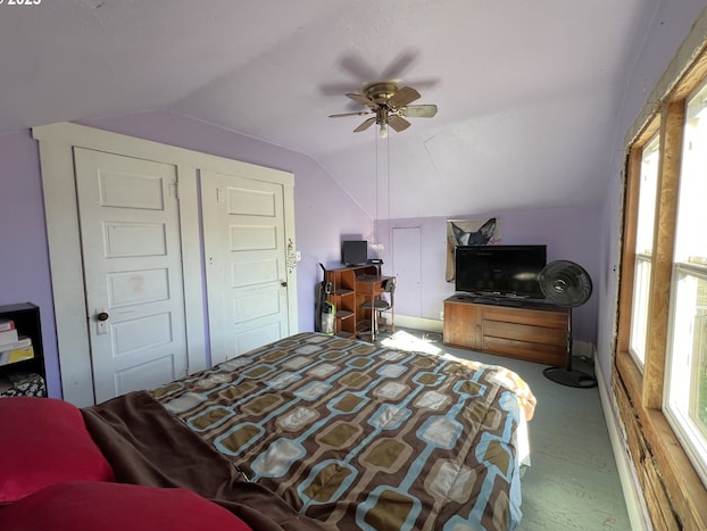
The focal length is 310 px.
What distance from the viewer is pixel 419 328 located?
476 centimetres

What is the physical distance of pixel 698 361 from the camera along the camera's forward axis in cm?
115

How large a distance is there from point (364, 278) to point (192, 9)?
138 inches

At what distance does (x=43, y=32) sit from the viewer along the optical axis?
998 millimetres

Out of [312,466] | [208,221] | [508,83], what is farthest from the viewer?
[208,221]

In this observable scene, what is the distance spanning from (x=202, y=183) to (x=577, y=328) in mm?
4309

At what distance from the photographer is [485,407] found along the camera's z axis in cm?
145

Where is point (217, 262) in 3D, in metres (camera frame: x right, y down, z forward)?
(-1.24, -0.03, 2.81)

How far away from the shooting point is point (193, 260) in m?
2.64

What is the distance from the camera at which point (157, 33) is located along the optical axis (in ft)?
4.02

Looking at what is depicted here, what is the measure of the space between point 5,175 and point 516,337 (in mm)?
4432

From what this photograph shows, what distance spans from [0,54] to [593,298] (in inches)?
189

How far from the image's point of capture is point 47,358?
1932 mm

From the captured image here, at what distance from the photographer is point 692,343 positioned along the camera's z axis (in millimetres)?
1206

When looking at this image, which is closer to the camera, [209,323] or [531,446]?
[531,446]

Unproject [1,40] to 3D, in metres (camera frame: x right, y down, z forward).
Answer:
(-1.12, -0.72, 0.97)

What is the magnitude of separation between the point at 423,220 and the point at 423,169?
1.10 metres

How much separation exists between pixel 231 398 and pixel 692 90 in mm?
2280

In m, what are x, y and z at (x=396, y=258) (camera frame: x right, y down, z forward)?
(0.67, -0.11, 4.88)

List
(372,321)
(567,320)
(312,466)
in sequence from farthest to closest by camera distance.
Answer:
(372,321) > (567,320) > (312,466)

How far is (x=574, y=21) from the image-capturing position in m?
1.51

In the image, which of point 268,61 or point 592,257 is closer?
point 268,61

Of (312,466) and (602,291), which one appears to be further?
(602,291)
